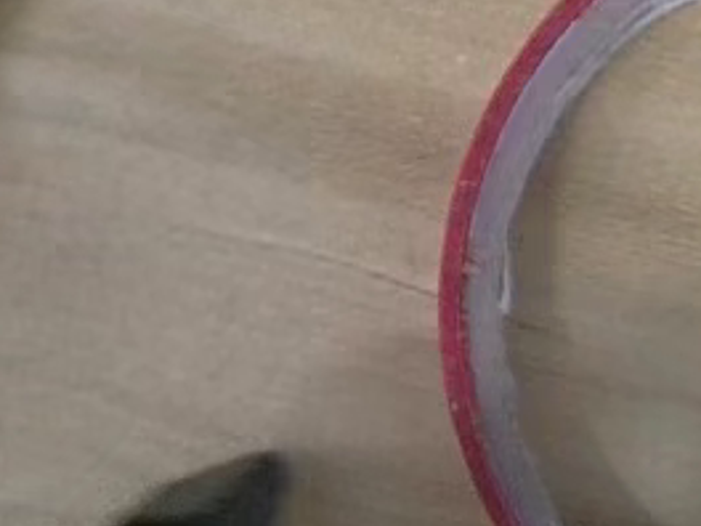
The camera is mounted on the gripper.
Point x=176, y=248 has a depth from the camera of 11.9 centimetres.
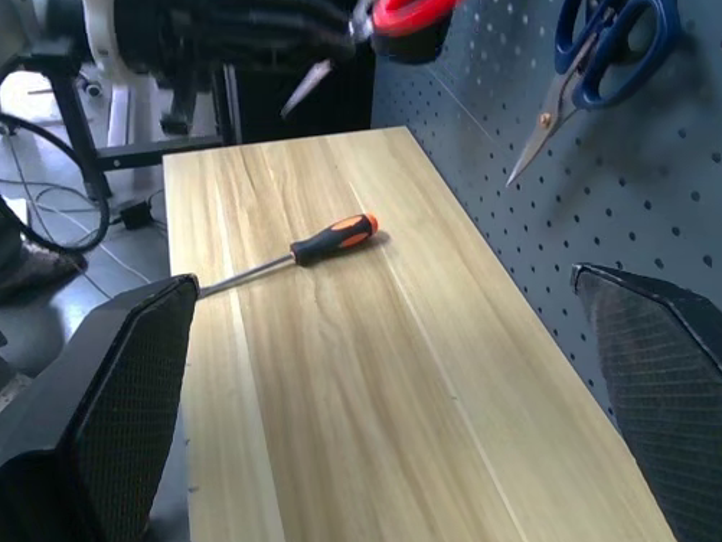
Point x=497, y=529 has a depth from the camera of 35.5 centimetres.
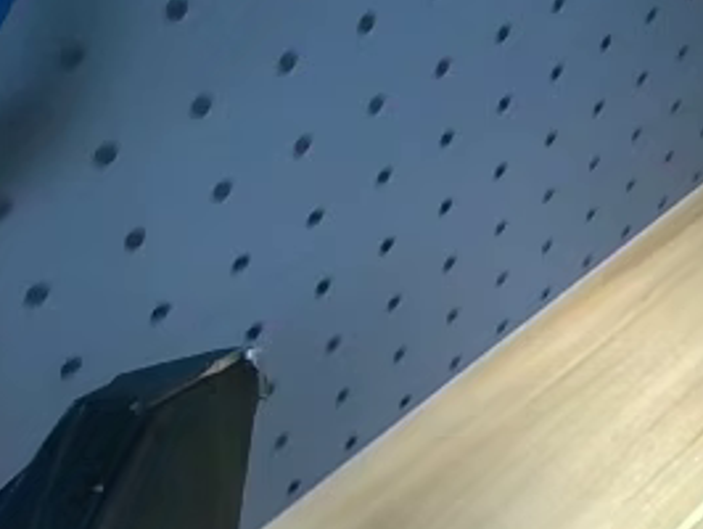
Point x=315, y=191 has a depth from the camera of 27.9 centimetres.
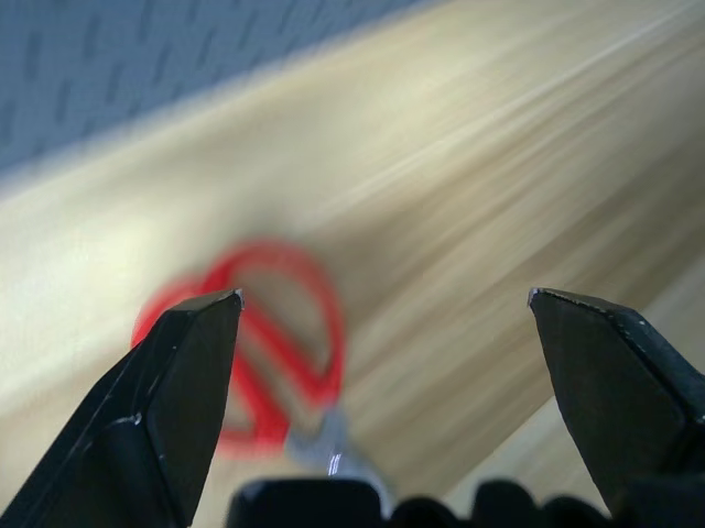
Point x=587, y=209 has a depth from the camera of 24.2 centimetres.
